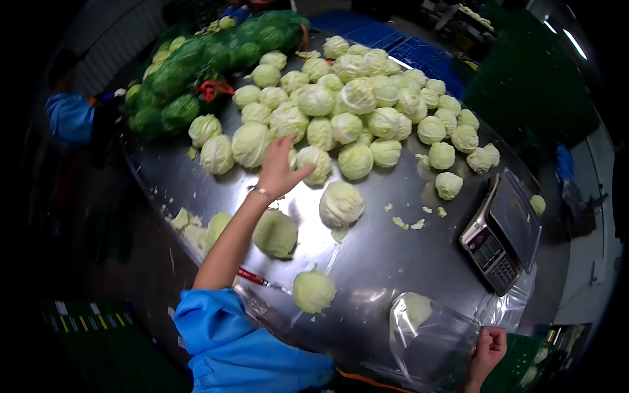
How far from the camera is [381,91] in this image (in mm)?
506

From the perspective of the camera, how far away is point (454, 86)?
169.0 cm

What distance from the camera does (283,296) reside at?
0.47m

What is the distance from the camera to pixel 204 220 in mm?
521

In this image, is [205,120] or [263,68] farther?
[263,68]

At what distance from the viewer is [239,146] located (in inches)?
19.06

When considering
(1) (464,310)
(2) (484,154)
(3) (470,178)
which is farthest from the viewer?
(3) (470,178)

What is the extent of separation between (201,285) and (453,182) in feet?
2.16

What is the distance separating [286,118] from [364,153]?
0.23 metres

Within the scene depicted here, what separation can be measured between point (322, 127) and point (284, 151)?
0.21 meters

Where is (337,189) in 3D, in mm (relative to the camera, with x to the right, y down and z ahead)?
(33, -8, 472)

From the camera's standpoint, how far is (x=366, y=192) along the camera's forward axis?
0.58 metres

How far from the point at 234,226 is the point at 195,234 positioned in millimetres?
327

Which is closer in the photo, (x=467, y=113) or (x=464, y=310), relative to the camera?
(x=464, y=310)

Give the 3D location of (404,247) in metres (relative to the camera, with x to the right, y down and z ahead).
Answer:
(0.233, 0.155, 0.532)

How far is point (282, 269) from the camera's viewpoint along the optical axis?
507 mm

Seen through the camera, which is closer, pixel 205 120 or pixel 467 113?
pixel 205 120

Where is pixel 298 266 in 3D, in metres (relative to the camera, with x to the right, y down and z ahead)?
(-0.064, 0.195, 0.507)

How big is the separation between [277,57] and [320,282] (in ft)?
2.59

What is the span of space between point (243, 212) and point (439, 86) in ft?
2.80

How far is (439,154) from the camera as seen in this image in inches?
21.83

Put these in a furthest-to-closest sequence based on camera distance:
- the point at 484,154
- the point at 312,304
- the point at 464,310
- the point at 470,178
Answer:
the point at 470,178
the point at 484,154
the point at 464,310
the point at 312,304

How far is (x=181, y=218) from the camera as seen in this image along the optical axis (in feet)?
1.65
